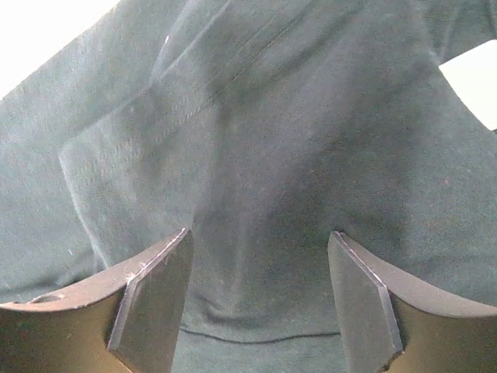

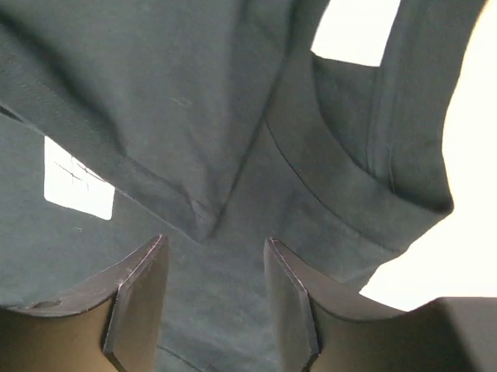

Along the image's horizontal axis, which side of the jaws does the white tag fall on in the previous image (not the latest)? right
